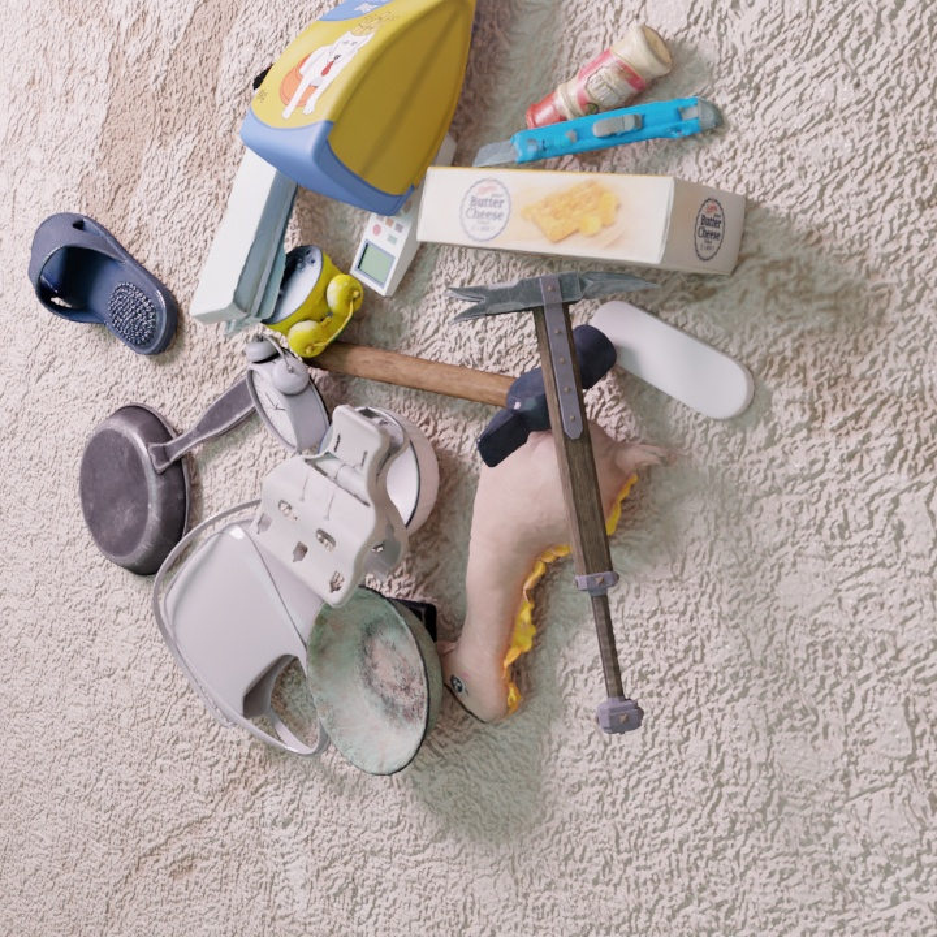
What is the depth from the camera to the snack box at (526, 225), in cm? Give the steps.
Edge pixels: (420, 196), (743, 233)
Physical size across the line of sight ≈ 23.0 cm
Size in pixels = √((743 - 420)² + (233 - 196)²) = 325 px
Focal length ≈ 1190 px
Distance from the camera = focal length · physical size / size in pixels = 1190 · 23.0 / 325 = 84.2 cm
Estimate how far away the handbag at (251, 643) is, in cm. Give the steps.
Edge pixels: (187, 534), (323, 750)
Physical size across the line of sight ≈ 23.4 cm
Size in pixels = √((323 - 187)² + (750 - 534)²) = 255 px
Distance from the camera = focal length · physical size / size in pixels = 1190 · 23.4 / 255 = 109.2 cm
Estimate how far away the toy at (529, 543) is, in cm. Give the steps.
Edge pixels: (631, 440), (465, 709)
Physical size across the line of sight ≈ 24.1 cm
Size in pixels = √((631 - 465)² + (709 - 440)²) = 316 px
Distance from the camera = focal length · physical size / size in pixels = 1190 · 24.1 / 316 = 90.8 cm
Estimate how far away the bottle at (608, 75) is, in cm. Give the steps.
Edge pixels: (528, 127), (654, 29)
Physical size across the line of sight ≈ 11.6 cm
Size in pixels = √((654 - 528)² + (127 - 29)²) = 160 px
Distance from the camera = focal length · physical size / size in pixels = 1190 · 11.6 / 160 = 86.3 cm
